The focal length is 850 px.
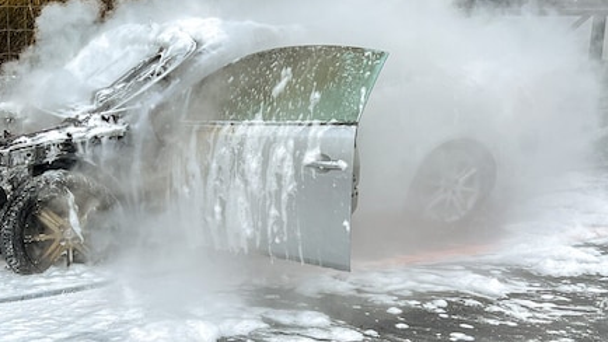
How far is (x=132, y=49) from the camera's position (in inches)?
216

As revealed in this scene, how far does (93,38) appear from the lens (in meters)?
5.82

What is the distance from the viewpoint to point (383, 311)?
4456 millimetres

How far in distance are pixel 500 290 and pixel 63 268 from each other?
8.26 ft

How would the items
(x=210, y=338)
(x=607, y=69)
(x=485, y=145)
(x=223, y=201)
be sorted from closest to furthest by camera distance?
(x=210, y=338) < (x=223, y=201) < (x=485, y=145) < (x=607, y=69)

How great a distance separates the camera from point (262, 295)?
15.3 ft

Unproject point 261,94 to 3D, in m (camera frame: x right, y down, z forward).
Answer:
(-0.25, -0.44, 4.90)

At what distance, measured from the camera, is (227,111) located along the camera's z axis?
194 inches

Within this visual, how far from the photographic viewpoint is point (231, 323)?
4.20 m

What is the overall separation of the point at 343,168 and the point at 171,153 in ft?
3.74

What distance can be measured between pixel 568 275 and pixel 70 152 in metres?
3.04

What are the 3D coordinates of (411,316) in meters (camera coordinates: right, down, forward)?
(0.55, 0.75, 4.41)

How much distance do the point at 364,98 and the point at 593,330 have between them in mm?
1636

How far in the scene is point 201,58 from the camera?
17.0 ft

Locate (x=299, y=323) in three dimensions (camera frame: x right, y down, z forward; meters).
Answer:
(-0.02, 0.76, 4.25)

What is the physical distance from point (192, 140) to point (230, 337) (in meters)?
1.34

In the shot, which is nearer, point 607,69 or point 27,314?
point 27,314

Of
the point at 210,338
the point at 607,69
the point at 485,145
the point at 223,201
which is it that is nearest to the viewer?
the point at 210,338

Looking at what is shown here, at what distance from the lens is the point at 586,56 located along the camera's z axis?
9270 millimetres

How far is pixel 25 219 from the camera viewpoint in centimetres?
482

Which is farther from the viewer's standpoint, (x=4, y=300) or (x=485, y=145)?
(x=485, y=145)

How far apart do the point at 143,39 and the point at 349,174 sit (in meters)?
1.89
